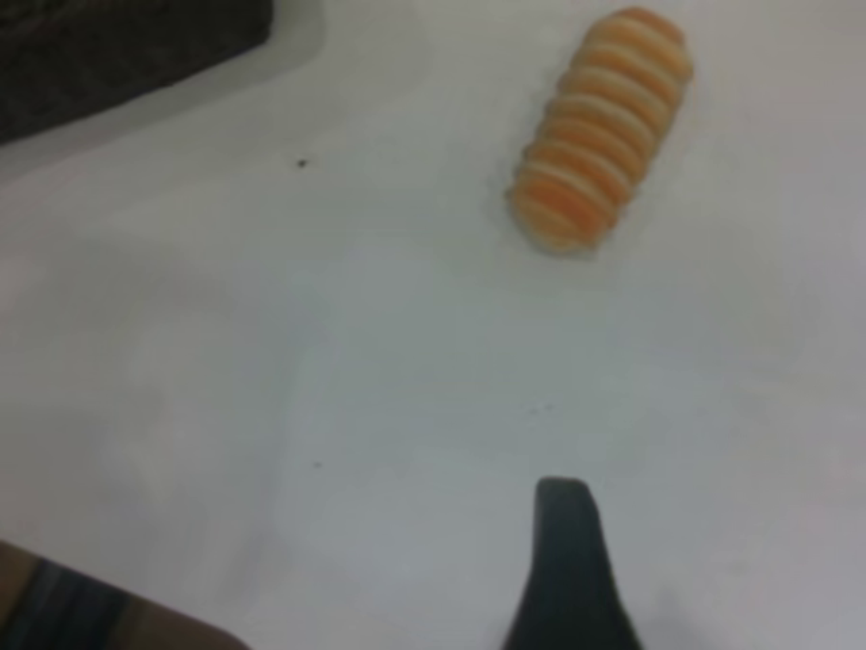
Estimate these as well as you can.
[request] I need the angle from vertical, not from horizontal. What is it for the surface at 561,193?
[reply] Approx. 76 deg.
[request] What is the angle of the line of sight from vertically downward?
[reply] Approx. 20 deg.
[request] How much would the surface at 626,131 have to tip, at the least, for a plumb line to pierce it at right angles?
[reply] Approx. 23 deg.
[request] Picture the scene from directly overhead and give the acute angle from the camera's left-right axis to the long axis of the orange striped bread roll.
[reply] Approx. 63 deg.
